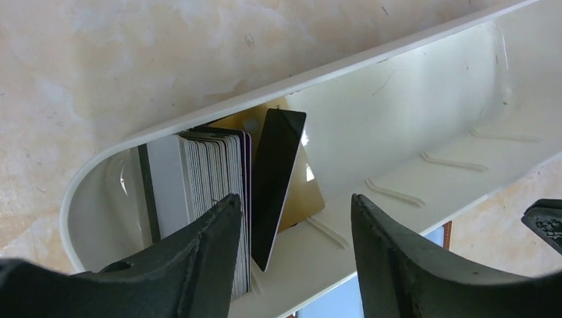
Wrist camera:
[request] Find the depth of pixel (459, 229). (Unit: millimetres) Answer in a sentence.
[reply] In this image, the depth of pixel (459, 229) is roughly 298 millimeters.
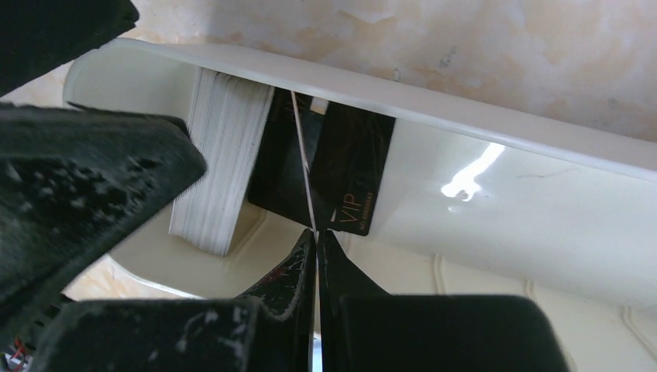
[request] Find the depth of pixel (250, 282). (Unit: millimetres) Answer in a sentence.
[reply] In this image, the depth of pixel (250, 282) is roughly 161 millimeters.
